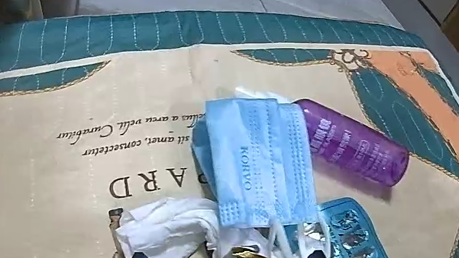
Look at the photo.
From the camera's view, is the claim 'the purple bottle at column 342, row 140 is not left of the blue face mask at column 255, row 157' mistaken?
No
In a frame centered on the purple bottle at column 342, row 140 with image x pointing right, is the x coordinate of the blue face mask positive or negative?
Negative
